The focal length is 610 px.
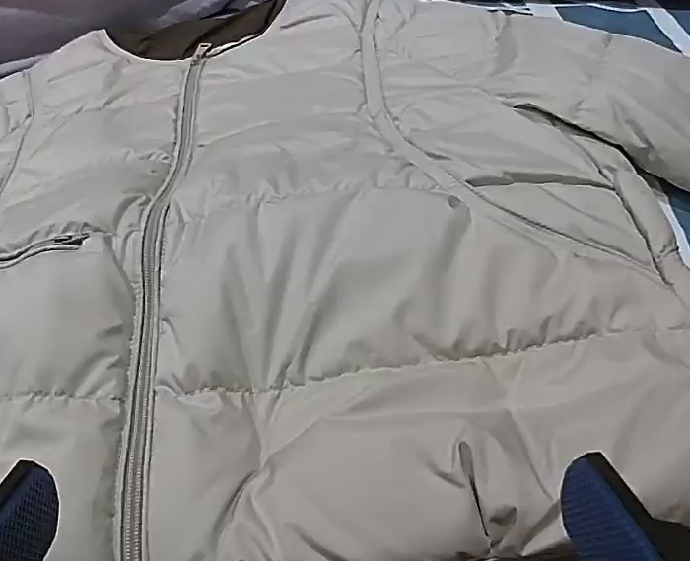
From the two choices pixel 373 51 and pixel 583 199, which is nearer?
pixel 583 199

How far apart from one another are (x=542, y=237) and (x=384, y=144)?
0.106 m

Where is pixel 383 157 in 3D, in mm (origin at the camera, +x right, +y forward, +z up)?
(21, 315, 65)

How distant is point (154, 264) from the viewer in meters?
0.274

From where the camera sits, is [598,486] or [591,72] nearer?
[598,486]

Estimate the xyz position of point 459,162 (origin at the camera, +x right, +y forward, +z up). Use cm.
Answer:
(6.0, 30.8, 6.1)

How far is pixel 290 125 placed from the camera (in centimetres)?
36.1

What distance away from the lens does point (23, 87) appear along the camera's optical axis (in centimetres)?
50.1

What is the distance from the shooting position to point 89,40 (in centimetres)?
52.2

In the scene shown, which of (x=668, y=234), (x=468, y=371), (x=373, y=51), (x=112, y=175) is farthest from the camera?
(x=373, y=51)

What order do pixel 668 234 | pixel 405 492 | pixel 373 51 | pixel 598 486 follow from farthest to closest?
pixel 373 51 > pixel 668 234 > pixel 405 492 > pixel 598 486

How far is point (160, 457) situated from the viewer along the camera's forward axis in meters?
0.200

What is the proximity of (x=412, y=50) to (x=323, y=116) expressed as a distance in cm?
11.9

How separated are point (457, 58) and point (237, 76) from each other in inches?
6.41

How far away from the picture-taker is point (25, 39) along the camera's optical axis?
1.776 feet

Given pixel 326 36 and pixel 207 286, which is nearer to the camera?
pixel 207 286

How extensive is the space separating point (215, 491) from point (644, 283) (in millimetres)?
196

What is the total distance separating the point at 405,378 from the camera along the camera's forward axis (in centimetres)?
22.6

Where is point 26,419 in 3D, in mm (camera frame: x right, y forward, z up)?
(-128, 216, -56)

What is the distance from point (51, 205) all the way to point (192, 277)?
5.31 inches

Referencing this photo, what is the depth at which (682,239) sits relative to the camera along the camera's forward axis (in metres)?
0.293

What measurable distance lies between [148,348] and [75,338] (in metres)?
0.036

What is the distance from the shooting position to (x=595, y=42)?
0.406 metres
